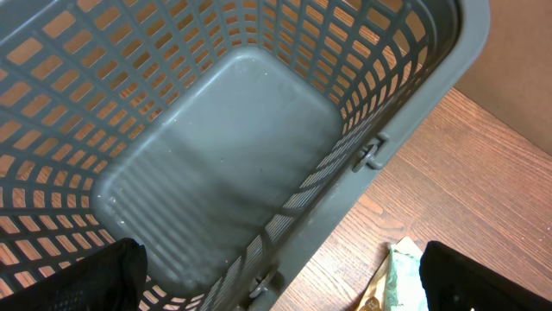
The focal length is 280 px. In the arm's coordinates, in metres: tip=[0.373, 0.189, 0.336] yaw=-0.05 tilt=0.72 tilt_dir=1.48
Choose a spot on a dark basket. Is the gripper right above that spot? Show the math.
Dark basket: pixel (223, 155)
Spot straight below the gripper: (272, 248)
Error right in the image ~ -0.072 m
Error up in the image ~ 0.124 m
Image right, in the arm's axes = (cos(yaw), sin(yaw)) = (cos(-0.05), sin(-0.05)) = (0.999, -0.050)
Image up, in the arm's axes = (-sin(yaw), cos(yaw)) = (0.050, 0.999)
Move = error right * image right + error up * image up = -0.072 * (0.999, -0.050) + 0.124 * (0.050, 0.999) = (-0.066, 0.127) m
Goal = tip + move = (0.373, 0.189) + (-0.066, 0.127) = (0.307, 0.316) m
Distance to move = sqrt((-0.066)**2 + 0.127**2) = 0.143 m
Lined up (within 0.02 m)? 0.143 >= 0.02, so no
